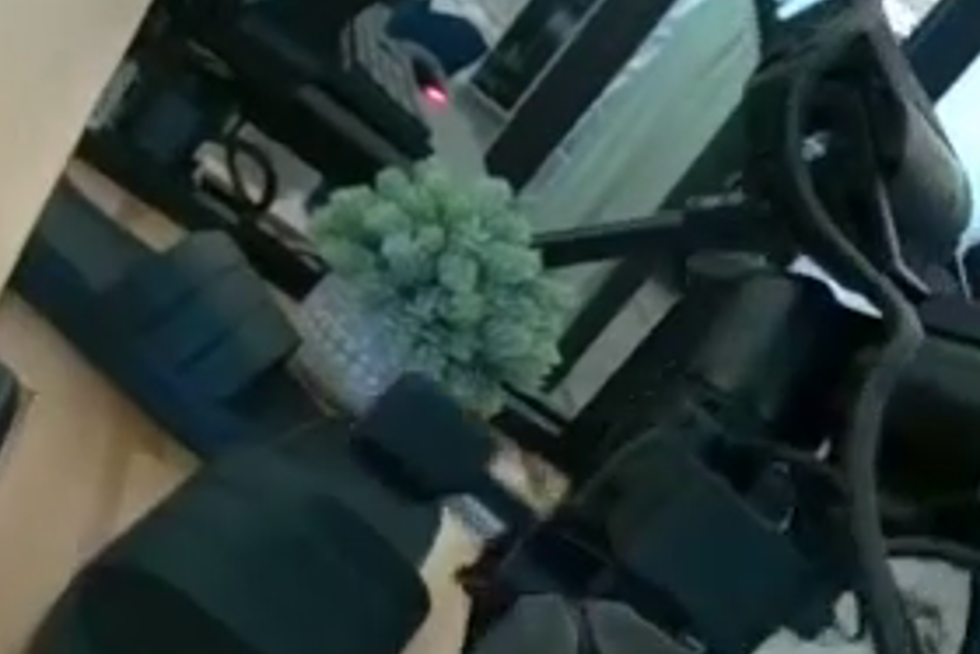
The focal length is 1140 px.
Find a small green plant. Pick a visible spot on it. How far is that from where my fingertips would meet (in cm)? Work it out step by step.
Where the fingertips would meet: at (577, 646), depth ~ 11.0 cm
Small green plant: at (428, 232), depth ~ 58.4 cm
Ahead = object depth - fingertip depth = 58.4 - 11.0 = 47.4 cm
Right of the fingertips ~ -3.2 cm
Down from the fingertips ~ -13.0 cm
Distance = sqrt(ahead**2 + right**2 + down**2) = sqrt(47.4**2 + (-3.2)**2 + (-13.0)**2) = 49.3 cm
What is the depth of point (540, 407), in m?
0.777
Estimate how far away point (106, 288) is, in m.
0.467
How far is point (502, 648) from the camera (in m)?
0.091
